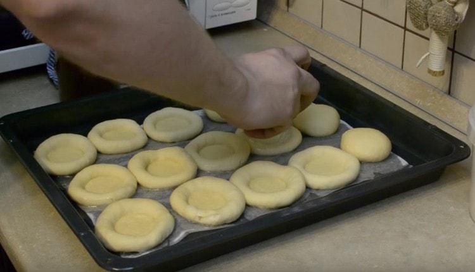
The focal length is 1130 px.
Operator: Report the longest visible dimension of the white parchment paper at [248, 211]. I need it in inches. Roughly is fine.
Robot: It's 15 inches long.
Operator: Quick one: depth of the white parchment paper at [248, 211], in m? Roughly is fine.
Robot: 1.18 meters.
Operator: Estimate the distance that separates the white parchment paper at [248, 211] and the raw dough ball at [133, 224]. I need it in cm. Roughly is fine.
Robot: It comes to 12 centimeters.
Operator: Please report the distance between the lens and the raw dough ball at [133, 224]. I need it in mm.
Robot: It's 1148 millimeters away.
